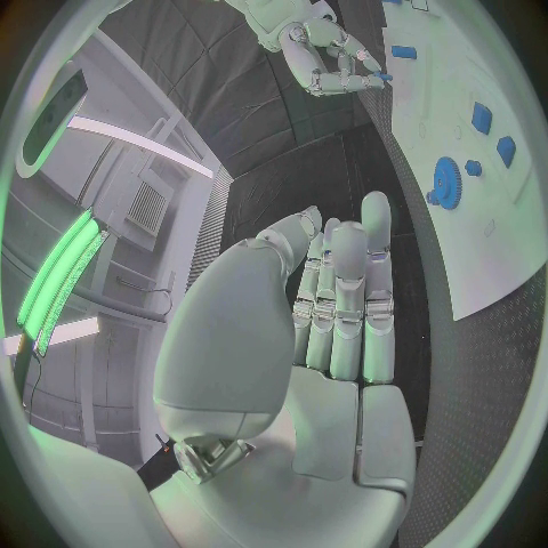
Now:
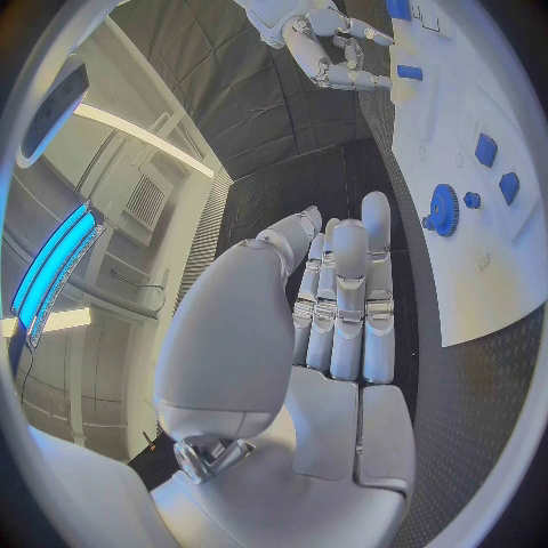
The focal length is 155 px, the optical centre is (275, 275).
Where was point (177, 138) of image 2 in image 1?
[175, 142]
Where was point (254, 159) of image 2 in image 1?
[253, 155]
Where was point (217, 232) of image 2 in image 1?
[220, 231]
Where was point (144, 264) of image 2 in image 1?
[149, 269]
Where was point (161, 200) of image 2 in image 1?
[163, 205]
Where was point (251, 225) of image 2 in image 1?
[254, 221]
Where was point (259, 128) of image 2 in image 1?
[257, 124]
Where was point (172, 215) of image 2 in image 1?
[175, 218]
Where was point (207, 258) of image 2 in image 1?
[210, 258]
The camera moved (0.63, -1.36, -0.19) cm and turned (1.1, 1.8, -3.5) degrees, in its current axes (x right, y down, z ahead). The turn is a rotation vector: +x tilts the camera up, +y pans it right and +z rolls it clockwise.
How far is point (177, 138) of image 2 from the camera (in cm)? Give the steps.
In image 1: (175, 142)
Lens distortion: too large to triangulate
Depth by eye ≈ 204.6 cm
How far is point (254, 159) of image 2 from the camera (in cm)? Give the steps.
In image 1: (253, 155)
Lens distortion: too large to triangulate
Depth by eye ≈ 121.6 cm
